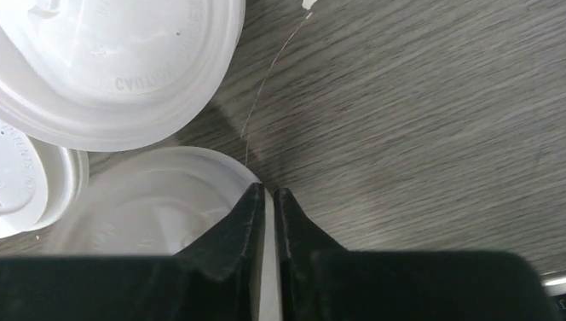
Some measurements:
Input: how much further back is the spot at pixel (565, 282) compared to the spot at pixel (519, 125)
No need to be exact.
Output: Roughly 3 cm farther from the camera.
